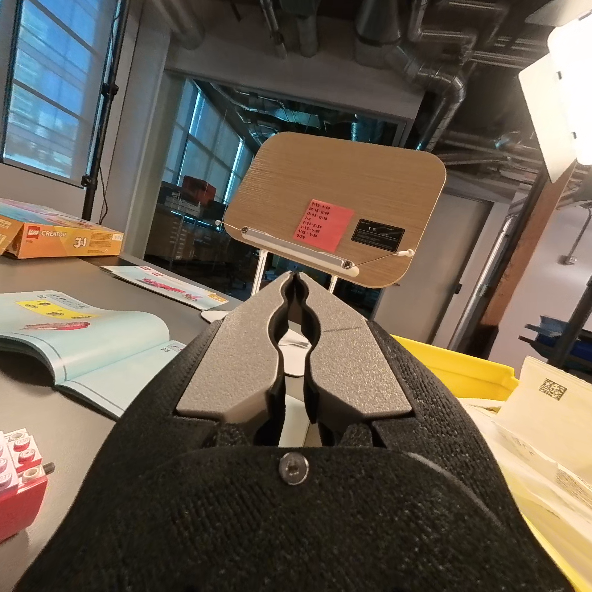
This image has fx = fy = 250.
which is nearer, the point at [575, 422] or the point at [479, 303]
the point at [575, 422]
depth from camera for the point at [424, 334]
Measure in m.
3.8 metres
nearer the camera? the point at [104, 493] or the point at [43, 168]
the point at [104, 493]
